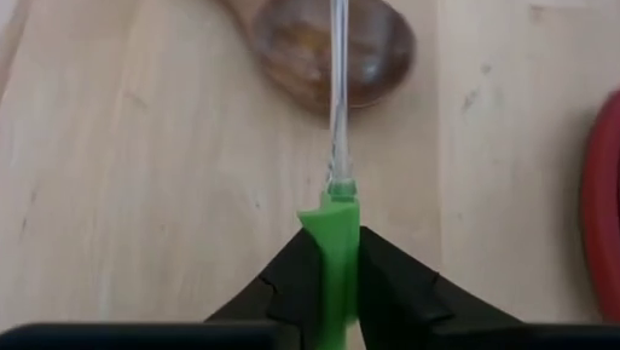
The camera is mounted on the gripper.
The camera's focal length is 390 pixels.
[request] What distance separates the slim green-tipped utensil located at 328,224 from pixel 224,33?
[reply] approximately 12 centimetres
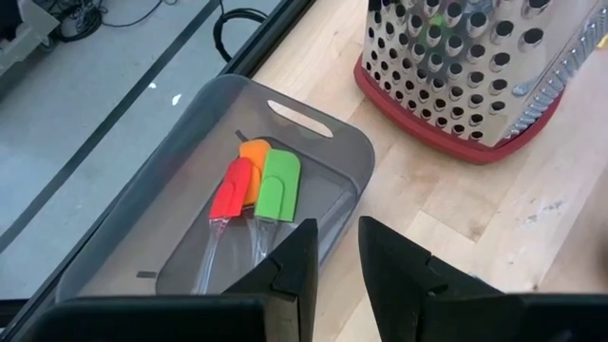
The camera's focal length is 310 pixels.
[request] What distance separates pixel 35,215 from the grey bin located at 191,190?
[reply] approximately 152 centimetres
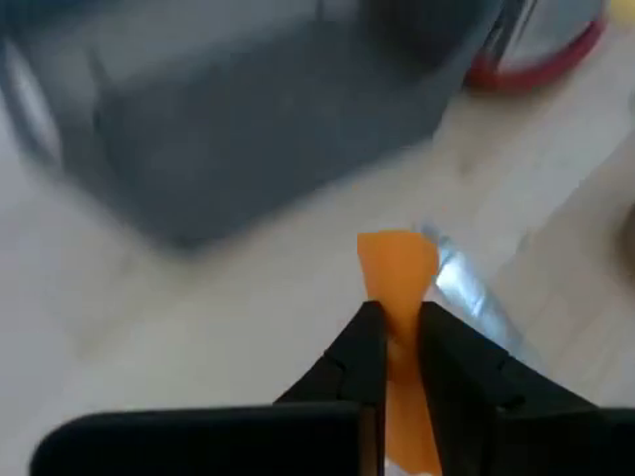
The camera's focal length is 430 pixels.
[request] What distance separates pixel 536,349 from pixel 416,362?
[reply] approximately 13 centimetres
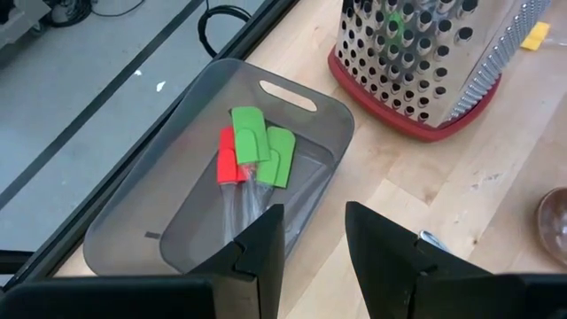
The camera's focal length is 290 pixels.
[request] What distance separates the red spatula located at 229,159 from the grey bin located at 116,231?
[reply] approximately 14 centimetres
